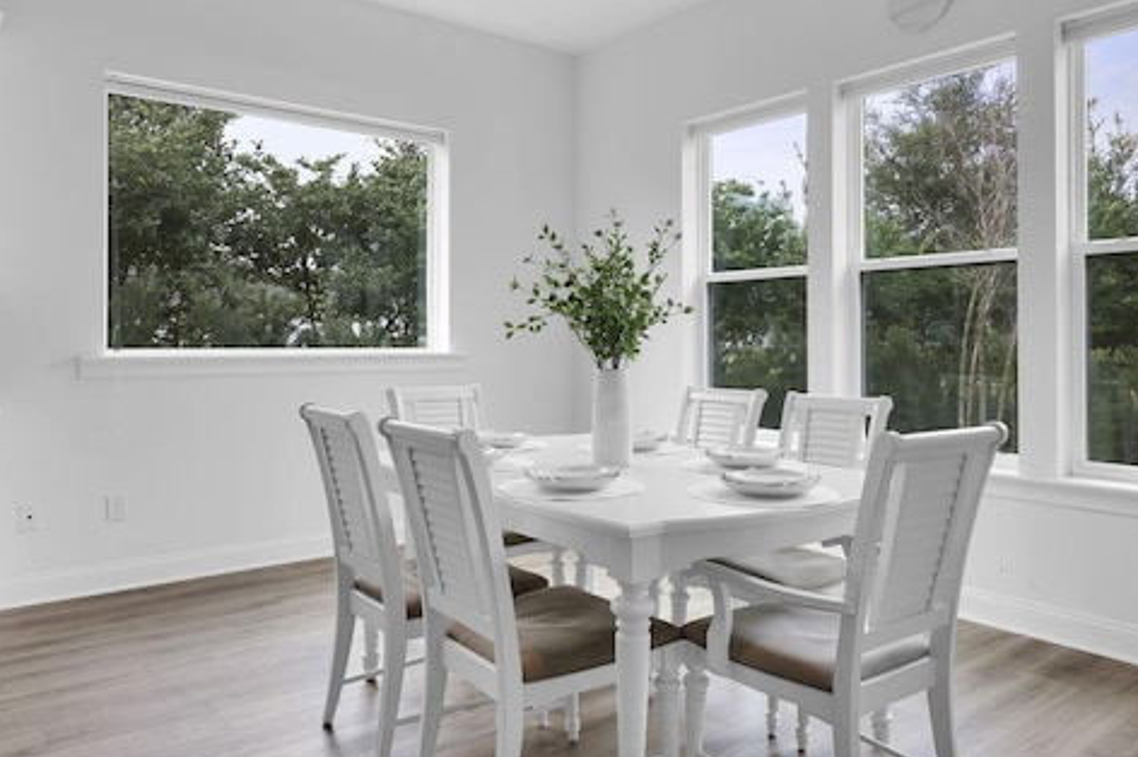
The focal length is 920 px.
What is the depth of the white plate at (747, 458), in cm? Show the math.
Edges: (705, 453), (781, 456)
Physical size ≈ 21.6 cm
Size in the image = √((781 - 705)² + (456 - 453)²) = 76 px
Distance = focal length × physical size / size in the image = 920 × 21.6 / 76 = 261.5 cm
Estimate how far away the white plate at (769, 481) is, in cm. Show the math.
Edges: (721, 479), (818, 479)
Physical size ≈ 23.3 cm
Size in the image = 818 - 721 = 97 px
Distance = focal length × physical size / size in the image = 920 × 23.3 / 97 = 221.0 cm
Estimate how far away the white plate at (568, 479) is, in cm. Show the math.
Edges: (526, 473), (620, 473)
Physical size ≈ 22.8 cm
Size in the image = 620 - 526 = 94 px
Distance = focal length × physical size / size in the image = 920 × 22.8 / 94 = 223.1 cm
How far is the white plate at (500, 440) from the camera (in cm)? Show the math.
Edges: (478, 437), (527, 439)
Physical size ≈ 16.1 cm
Size in the image = √((527 - 478)² + (439 - 437)²) = 49 px
Distance = focal length × physical size / size in the image = 920 × 16.1 / 49 = 302.3 cm
